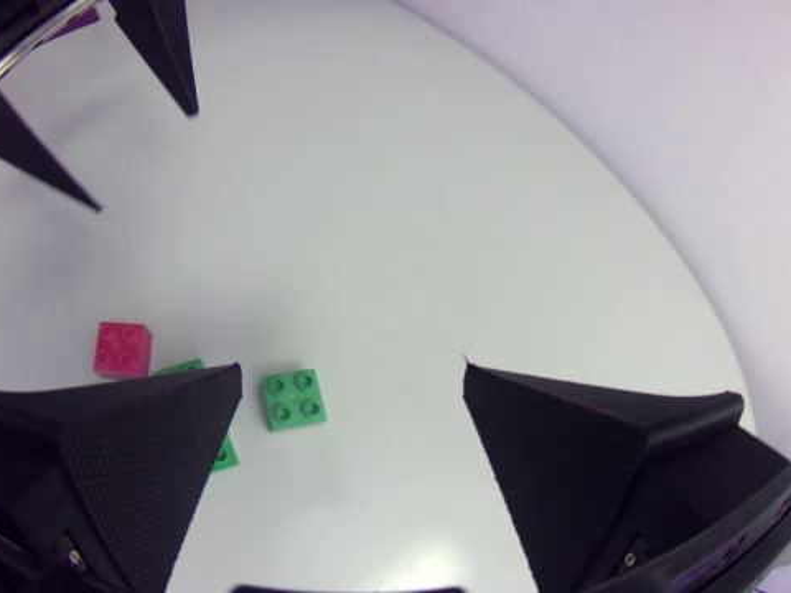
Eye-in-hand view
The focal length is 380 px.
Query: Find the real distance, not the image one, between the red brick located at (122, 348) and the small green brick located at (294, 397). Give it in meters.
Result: about 0.104 m
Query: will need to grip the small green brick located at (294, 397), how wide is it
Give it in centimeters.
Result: about 3.2 cm
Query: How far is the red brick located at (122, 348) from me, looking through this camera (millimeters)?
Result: about 183 mm
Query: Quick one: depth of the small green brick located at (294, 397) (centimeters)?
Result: about 19.6 cm
